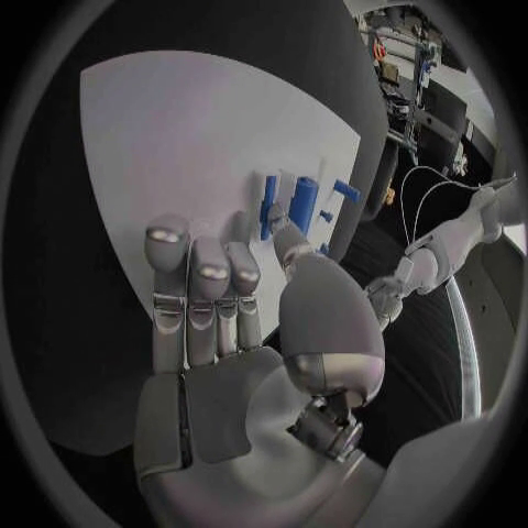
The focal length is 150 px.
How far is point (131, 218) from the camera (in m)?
0.072
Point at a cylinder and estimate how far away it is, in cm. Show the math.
Pixel: (303, 202)
Endpoints: (290, 201), (314, 208)
Apparent size = √((314 - 290)² + (208 - 201)²) = 25 px
True size ≈ 2.5 cm
Depth = focal length · true size / apparent size = 150 · 2.5 / 25 = 15.0 cm
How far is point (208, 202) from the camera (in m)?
0.107
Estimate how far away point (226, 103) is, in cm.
7.7
